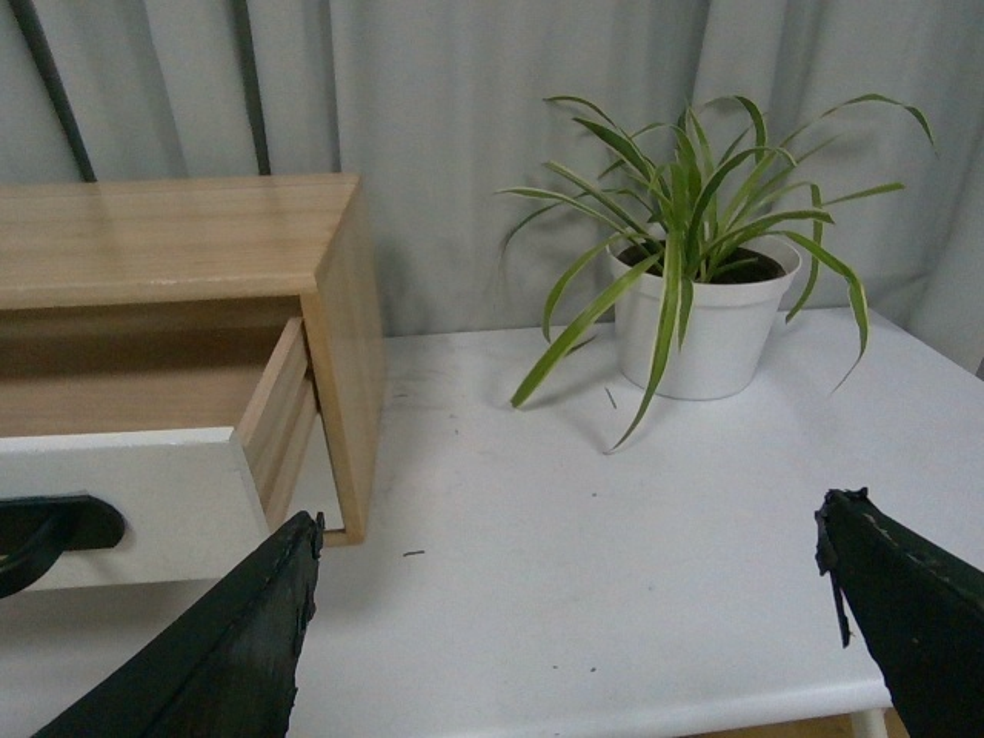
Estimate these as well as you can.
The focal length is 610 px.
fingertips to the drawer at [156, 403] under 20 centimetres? No.
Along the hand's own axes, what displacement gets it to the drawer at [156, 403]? Left by 21.7 centimetres / down by 13.3 centimetres / forward by 24.0 centimetres.
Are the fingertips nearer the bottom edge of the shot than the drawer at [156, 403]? Yes.
